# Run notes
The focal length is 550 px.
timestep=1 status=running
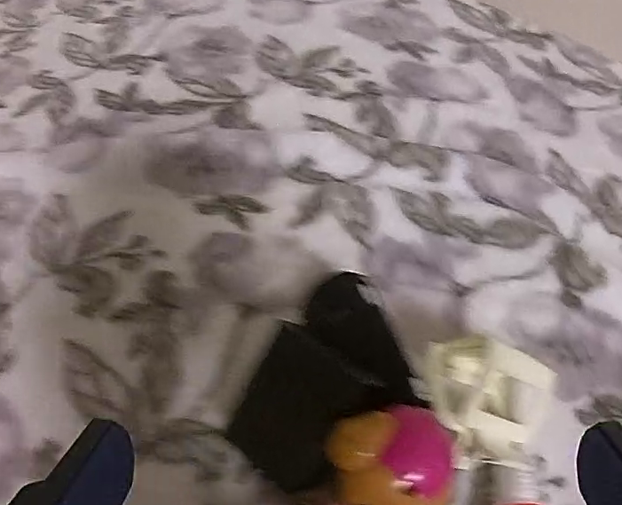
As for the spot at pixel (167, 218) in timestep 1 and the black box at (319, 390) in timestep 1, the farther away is the spot at pixel (167, 218) in timestep 1.
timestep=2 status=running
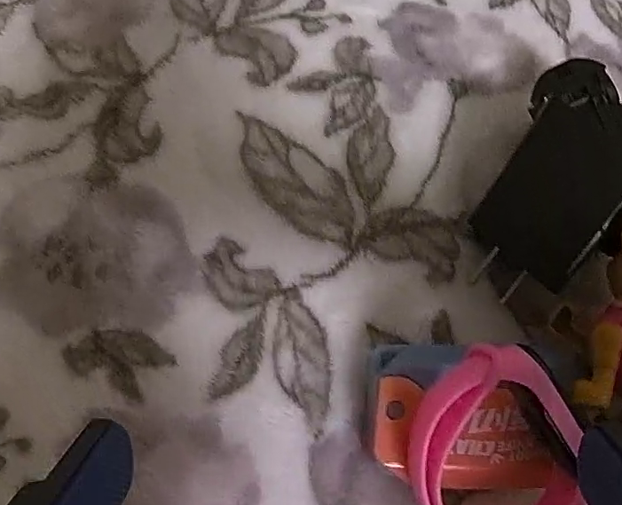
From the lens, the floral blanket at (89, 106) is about 18.6 cm away.
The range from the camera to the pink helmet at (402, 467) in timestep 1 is 15.4 cm.
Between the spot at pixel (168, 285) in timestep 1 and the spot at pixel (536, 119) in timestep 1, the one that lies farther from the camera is the spot at pixel (536, 119) in timestep 1.
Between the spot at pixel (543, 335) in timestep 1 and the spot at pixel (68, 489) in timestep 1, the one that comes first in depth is the spot at pixel (68, 489) in timestep 1.
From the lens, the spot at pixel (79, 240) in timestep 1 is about 25.9 cm away.
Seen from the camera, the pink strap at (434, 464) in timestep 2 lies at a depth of 12.6 cm.
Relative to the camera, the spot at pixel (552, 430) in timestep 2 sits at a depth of 13.1 cm.
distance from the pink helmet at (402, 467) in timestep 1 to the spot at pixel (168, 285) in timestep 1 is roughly 14.1 cm
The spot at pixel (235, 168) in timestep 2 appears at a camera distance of 18.3 cm.
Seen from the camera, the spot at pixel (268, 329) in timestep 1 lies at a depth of 23.7 cm.
